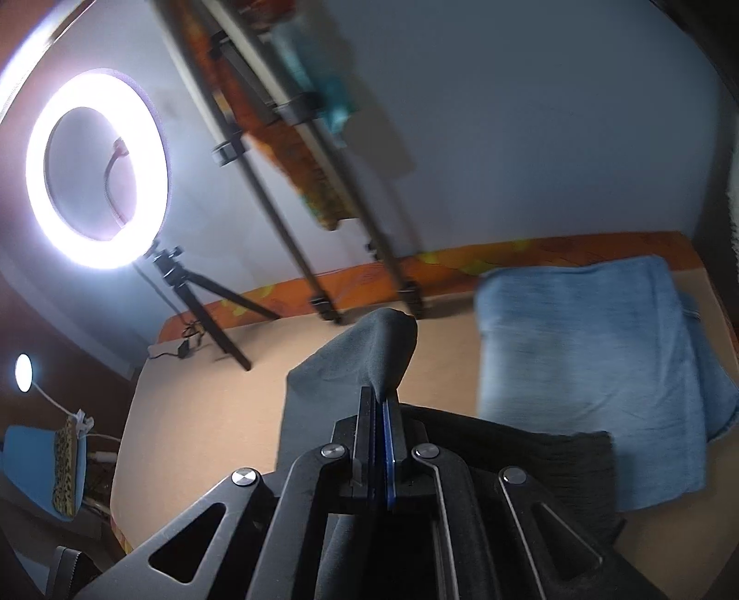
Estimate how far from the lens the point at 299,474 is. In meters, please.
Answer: 0.066 meters
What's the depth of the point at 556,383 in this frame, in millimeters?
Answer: 182 millimeters
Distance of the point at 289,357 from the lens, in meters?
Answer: 0.352 meters
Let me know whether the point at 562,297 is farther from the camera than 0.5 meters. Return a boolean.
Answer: false
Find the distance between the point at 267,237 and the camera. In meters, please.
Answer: 0.390 meters
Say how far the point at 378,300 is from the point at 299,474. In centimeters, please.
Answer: 29.9 centimeters
